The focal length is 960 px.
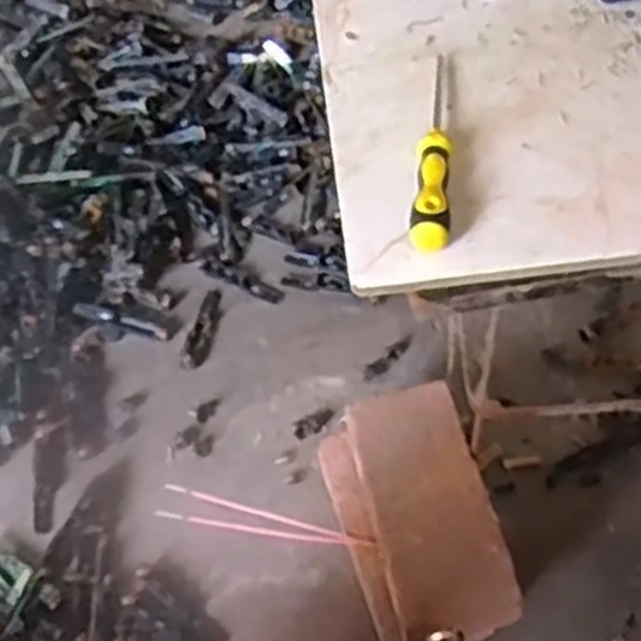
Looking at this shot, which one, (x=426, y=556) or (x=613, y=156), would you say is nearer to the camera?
(x=613, y=156)

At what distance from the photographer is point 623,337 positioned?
38.39 inches

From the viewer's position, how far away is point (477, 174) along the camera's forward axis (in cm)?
54.4

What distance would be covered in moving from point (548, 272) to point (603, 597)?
443mm

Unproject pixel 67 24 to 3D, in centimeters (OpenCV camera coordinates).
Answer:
(-32.3, -37.8, 125.8)

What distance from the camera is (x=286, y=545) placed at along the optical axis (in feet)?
2.931

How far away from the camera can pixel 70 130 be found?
110.3cm

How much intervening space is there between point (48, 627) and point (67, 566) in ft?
0.195

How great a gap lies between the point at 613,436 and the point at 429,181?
1.612ft

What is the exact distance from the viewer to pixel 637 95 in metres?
0.575

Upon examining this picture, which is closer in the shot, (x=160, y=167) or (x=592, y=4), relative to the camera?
(x=592, y=4)

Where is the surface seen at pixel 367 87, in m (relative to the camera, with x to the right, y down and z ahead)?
(0.029, -0.142, 0.587)

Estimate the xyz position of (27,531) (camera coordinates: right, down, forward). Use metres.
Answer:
(-0.273, 0.197, 0.906)

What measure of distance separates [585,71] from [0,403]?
0.653 meters

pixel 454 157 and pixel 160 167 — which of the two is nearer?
pixel 454 157

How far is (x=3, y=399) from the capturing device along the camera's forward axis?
0.966 meters

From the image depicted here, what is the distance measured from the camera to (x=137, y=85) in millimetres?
1187

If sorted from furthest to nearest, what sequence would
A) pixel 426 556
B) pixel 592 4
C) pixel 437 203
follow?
pixel 426 556
pixel 592 4
pixel 437 203

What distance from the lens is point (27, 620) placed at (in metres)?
0.837

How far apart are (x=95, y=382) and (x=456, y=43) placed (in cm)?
54.6

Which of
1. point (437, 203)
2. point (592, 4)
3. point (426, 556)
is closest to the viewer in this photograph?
point (437, 203)

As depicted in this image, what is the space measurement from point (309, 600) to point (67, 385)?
1.082ft

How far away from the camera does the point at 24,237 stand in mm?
1018
